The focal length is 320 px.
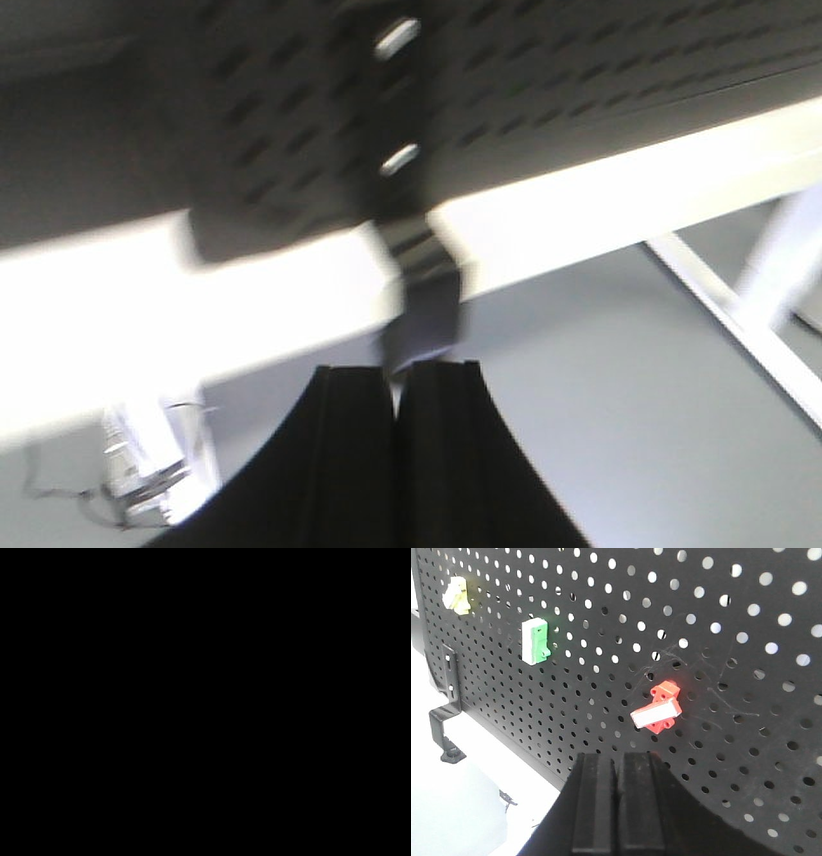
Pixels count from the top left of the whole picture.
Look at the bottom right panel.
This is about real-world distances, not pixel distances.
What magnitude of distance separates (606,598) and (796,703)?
0.462ft

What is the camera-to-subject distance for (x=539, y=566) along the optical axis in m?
0.264

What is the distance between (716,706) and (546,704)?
0.171m

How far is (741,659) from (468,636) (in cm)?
30.9

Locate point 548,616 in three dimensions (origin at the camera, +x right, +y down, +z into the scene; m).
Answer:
(-0.057, -0.065, 0.275)

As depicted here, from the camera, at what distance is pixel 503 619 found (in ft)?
1.031

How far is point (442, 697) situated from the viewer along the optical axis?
467 millimetres

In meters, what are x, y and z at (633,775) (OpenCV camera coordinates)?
(0.005, 0.025, 0.094)

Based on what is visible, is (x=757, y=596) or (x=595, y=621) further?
(x=595, y=621)

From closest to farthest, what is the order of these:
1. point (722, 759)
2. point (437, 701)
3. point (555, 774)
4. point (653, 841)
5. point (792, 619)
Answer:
point (653, 841) → point (792, 619) → point (722, 759) → point (555, 774) → point (437, 701)

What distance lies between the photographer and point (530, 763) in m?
0.375

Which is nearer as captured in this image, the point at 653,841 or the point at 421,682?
the point at 653,841

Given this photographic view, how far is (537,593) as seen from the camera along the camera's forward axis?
0.903 feet

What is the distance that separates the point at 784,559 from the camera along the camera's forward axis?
160mm

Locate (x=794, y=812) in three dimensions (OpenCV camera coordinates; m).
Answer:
(0.110, 0.074, 0.197)

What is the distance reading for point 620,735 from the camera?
267 mm

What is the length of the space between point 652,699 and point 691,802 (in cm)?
15.6

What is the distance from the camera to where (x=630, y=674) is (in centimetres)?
23.9

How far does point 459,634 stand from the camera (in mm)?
380

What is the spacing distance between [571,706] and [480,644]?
142 millimetres

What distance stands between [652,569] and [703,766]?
139 mm

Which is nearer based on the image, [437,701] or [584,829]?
[584,829]

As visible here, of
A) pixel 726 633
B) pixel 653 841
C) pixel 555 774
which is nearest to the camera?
pixel 653 841
